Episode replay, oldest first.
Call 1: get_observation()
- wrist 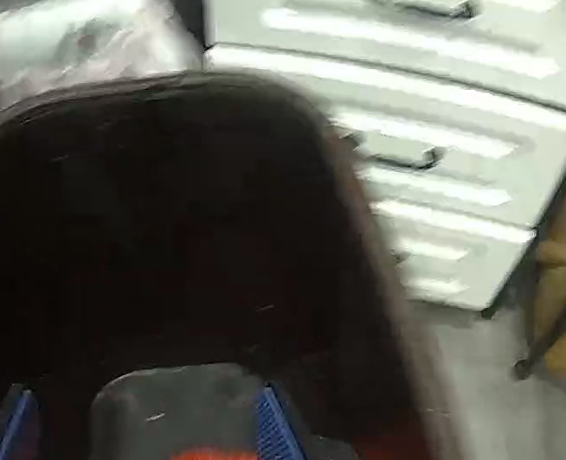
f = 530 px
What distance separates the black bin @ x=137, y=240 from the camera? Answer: 36.9 cm
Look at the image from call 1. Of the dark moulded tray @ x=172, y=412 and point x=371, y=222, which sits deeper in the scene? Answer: the dark moulded tray @ x=172, y=412
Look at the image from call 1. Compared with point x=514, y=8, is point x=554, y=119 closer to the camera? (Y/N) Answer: N
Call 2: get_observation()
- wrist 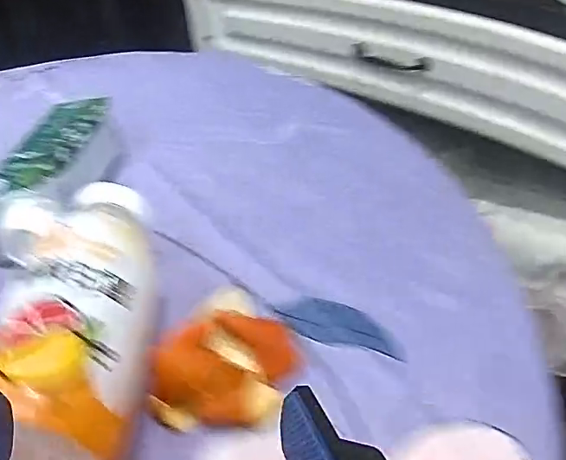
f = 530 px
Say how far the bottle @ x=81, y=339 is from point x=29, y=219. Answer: 11.1 cm
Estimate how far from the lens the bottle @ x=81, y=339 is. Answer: 16.2 cm
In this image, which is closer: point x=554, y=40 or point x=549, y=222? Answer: point x=554, y=40
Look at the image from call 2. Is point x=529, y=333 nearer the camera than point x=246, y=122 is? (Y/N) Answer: Y
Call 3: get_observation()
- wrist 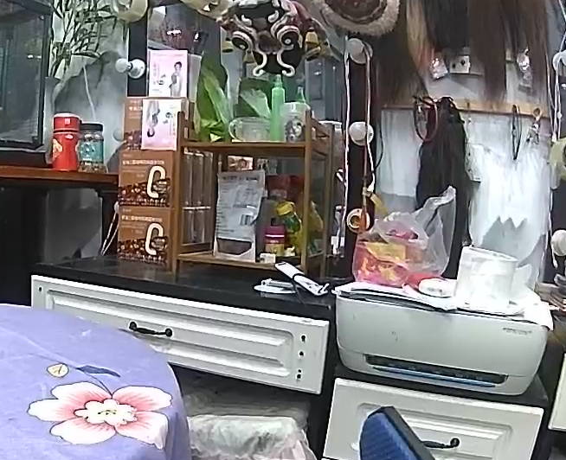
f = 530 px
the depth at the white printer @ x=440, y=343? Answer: 91.3 cm
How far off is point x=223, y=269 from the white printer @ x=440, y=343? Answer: 61.9 cm
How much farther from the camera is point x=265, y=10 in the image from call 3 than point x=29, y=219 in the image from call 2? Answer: 104.3 cm
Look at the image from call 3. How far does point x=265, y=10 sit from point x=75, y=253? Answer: 106.2 cm
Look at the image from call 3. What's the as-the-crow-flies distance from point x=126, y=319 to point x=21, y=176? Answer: 46.6 cm
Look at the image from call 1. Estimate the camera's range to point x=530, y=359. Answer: 74.2 cm
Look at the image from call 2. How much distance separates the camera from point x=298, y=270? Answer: 26.5 cm
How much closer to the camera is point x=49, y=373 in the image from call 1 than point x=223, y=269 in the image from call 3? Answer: 99.0 cm
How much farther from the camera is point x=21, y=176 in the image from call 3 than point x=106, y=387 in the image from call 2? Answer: 107.6 cm
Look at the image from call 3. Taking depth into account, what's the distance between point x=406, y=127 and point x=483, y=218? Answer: 30.3 cm
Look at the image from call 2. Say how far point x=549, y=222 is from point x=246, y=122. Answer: 46.8 cm
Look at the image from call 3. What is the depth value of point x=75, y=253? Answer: 176.9 cm
